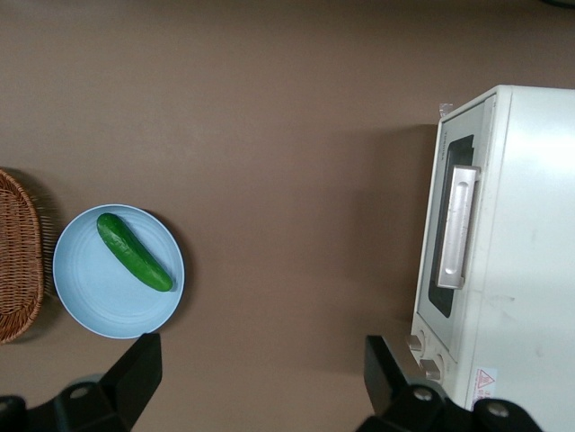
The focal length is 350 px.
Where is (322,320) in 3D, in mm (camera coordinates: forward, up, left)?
(581, -175, -51)

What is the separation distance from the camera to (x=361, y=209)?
0.56 metres

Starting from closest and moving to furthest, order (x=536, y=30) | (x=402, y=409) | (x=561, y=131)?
(x=402, y=409) → (x=561, y=131) → (x=536, y=30)

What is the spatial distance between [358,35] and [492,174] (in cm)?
32.3

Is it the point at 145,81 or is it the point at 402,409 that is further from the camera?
the point at 145,81

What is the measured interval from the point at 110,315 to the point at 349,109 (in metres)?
0.53

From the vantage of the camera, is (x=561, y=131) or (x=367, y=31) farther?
(x=367, y=31)

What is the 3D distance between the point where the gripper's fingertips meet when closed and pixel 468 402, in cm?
33.0

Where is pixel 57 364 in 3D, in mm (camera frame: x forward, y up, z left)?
(615, -266, 419)

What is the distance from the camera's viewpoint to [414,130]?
21.52 inches

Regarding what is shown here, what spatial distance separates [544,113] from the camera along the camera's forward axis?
1.120 ft

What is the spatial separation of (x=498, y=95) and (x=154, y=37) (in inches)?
20.07

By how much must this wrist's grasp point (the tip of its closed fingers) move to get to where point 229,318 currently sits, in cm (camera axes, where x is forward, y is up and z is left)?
(43.5, -12.0, 9.6)

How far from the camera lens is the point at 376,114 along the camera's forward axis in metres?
0.55

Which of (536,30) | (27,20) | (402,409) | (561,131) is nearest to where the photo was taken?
(402,409)

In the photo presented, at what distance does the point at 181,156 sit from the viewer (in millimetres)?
573

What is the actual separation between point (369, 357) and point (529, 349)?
0.33 meters

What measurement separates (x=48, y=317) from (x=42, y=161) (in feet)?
0.90

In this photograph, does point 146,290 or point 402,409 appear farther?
point 146,290

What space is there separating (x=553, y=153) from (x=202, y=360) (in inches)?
22.85

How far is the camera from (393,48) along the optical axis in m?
0.54

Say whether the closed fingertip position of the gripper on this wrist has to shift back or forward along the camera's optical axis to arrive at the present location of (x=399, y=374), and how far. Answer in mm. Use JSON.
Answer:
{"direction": "back", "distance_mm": 48}

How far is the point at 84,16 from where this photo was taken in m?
0.56

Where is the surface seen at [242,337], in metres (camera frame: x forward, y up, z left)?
(0.591, -0.206, 0.085)

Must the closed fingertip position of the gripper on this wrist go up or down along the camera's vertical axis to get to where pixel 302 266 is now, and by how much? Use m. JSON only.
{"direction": "down", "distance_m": 0.030}

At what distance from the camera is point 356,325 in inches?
22.73

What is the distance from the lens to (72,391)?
0.308 ft
